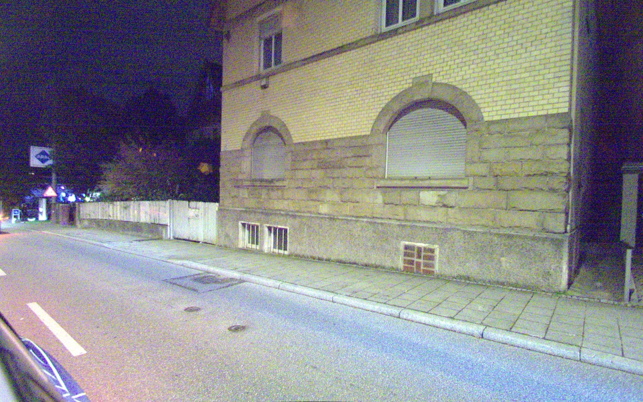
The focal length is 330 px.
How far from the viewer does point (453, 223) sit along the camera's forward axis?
19.5ft

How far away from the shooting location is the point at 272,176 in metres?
9.63

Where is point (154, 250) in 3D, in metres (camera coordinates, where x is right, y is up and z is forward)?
(-5.15, -1.57, 10.64)

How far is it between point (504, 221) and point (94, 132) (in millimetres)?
31463

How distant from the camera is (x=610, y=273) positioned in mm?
6055

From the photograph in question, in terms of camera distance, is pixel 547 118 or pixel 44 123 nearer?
pixel 547 118

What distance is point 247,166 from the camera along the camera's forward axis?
1009 cm

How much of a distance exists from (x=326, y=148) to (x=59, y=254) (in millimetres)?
9180

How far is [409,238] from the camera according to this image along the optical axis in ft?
21.2

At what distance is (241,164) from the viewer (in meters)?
10.2

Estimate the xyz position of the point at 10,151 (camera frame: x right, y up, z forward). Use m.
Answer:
(-33.74, 5.23, 36.89)

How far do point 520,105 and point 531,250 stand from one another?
2.24 meters

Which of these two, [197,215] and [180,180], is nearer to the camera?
[197,215]

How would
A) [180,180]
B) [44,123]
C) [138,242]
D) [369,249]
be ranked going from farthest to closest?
[44,123], [180,180], [138,242], [369,249]

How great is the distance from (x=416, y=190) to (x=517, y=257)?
202cm

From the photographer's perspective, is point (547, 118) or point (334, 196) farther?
point (334, 196)

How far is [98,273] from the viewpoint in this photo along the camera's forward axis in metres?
7.26

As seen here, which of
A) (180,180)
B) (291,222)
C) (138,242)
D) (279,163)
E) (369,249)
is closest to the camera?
(369,249)

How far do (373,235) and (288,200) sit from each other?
9.05 ft

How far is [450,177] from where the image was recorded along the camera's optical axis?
6.18 m

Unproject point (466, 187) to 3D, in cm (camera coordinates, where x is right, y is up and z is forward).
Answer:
(263, 22, 588)

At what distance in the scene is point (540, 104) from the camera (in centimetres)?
511

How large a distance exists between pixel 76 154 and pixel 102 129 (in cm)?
346
